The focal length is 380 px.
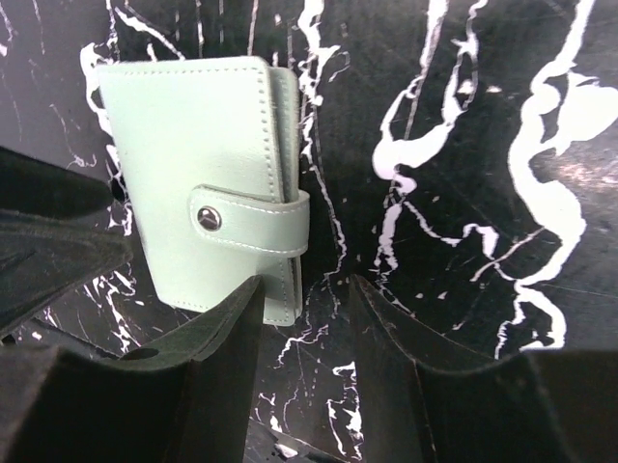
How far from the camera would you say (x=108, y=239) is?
0.495 feet

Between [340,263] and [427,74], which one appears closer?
[427,74]

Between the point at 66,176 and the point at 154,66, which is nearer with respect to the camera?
the point at 154,66

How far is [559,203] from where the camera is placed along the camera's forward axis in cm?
10.8

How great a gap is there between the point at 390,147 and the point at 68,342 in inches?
12.15

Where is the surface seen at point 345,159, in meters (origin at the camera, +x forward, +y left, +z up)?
(0.129, -0.012, 0.026)

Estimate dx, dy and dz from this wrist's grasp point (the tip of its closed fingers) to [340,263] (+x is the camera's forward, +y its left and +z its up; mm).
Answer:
(1, -14, 8)

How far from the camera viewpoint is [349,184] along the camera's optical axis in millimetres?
133

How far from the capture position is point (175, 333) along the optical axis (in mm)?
90

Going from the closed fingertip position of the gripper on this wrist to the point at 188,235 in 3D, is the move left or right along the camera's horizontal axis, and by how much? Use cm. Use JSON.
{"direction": "left", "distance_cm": 4.8}

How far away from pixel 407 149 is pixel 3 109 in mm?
207

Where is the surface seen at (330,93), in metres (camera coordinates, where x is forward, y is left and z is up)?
(0.121, -0.007, 0.045)

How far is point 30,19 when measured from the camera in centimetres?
15.8

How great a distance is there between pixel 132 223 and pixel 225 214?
0.08m

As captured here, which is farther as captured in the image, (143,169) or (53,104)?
(53,104)

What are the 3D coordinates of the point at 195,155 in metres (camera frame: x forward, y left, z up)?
(0.133, 0.040, 0.028)

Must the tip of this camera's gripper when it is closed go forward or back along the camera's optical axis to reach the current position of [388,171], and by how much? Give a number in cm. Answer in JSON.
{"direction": "back", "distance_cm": 2.4}

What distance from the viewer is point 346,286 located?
0.15 metres

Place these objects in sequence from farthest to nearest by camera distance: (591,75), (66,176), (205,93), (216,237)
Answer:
(66,176)
(216,237)
(205,93)
(591,75)

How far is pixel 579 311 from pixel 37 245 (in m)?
0.18

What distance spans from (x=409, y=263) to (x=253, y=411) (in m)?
0.15

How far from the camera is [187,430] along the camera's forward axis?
61 millimetres

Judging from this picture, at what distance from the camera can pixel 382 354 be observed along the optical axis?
8.7cm

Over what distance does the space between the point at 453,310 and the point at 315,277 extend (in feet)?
0.18

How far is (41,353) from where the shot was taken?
0.03 meters

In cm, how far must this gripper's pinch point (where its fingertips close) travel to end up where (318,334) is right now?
3.6

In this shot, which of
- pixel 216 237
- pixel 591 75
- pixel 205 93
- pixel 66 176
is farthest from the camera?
pixel 66 176
